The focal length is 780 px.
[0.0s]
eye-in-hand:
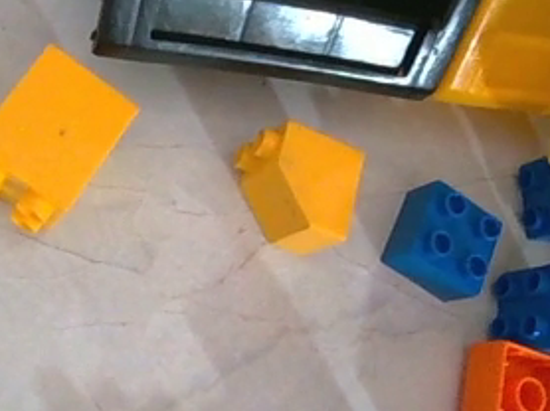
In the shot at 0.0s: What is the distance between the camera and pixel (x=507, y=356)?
10.9 inches.
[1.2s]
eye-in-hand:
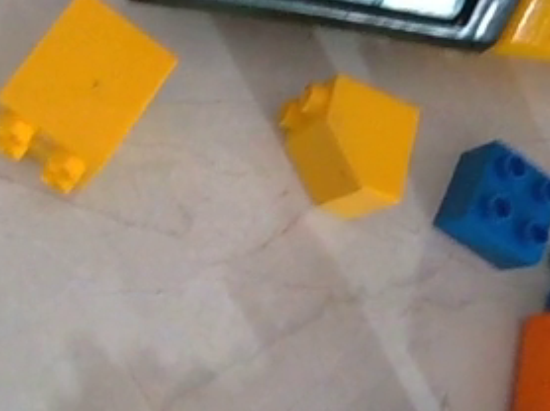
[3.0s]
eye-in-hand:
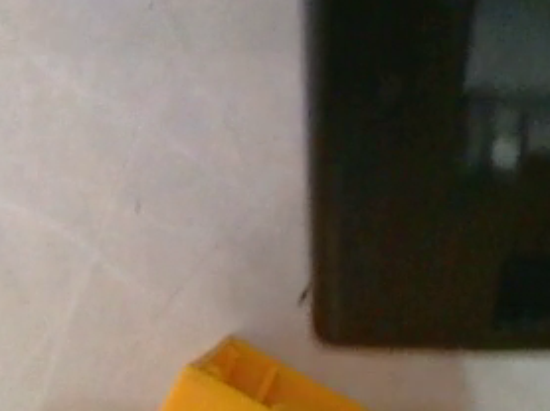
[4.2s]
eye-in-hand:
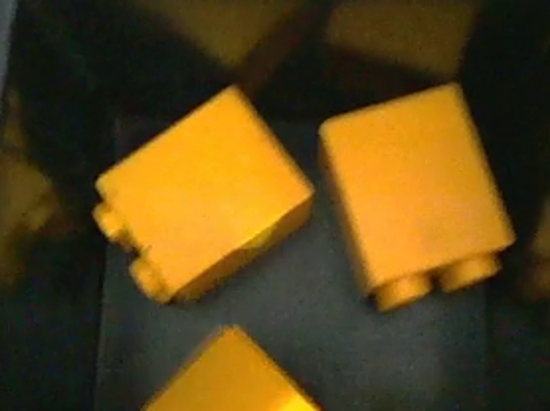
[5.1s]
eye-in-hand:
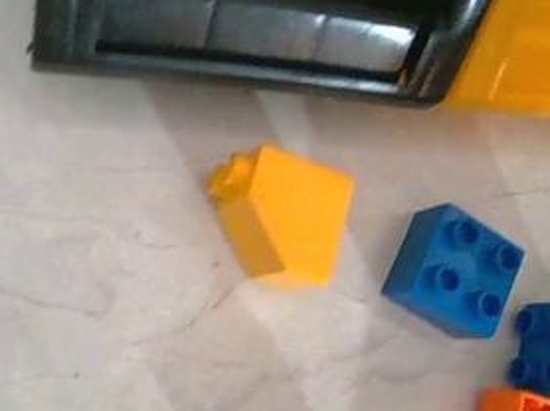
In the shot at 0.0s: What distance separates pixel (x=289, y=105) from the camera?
11.2 inches.
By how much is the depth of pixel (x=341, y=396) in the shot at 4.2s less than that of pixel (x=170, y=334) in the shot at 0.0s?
2.0 inches.
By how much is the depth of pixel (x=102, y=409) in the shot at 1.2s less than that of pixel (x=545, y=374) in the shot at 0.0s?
2.7 inches.
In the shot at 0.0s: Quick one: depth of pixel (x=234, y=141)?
10.7 inches.
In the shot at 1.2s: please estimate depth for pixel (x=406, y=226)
10.4 inches.
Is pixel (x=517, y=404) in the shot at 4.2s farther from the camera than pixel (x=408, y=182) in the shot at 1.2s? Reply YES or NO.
NO.
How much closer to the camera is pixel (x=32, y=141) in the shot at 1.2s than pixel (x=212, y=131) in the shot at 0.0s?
2.6 inches.
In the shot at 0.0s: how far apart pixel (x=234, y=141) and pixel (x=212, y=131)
0.3 inches.
